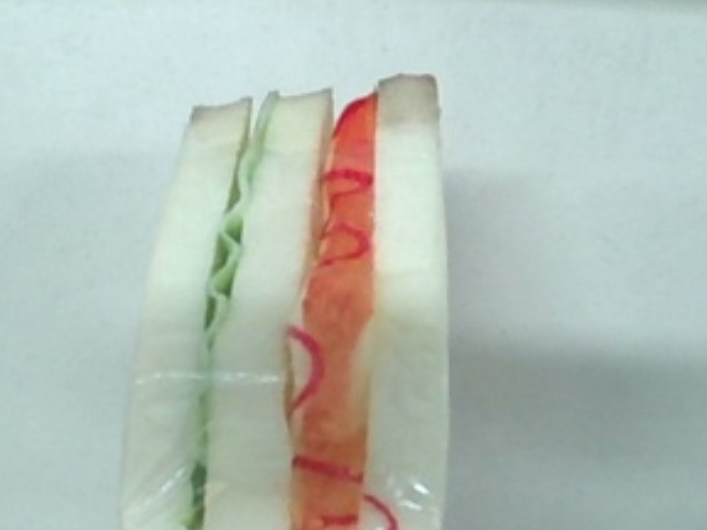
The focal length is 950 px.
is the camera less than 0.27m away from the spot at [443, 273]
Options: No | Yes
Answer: Yes
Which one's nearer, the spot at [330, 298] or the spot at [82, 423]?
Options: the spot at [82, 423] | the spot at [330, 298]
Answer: the spot at [330, 298]
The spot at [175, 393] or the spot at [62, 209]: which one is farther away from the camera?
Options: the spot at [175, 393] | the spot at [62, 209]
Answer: the spot at [62, 209]
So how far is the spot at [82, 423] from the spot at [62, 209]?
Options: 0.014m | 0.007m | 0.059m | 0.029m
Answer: 0.059m
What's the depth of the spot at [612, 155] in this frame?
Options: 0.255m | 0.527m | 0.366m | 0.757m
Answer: 0.255m
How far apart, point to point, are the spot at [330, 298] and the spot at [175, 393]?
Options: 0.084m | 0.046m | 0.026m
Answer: 0.026m
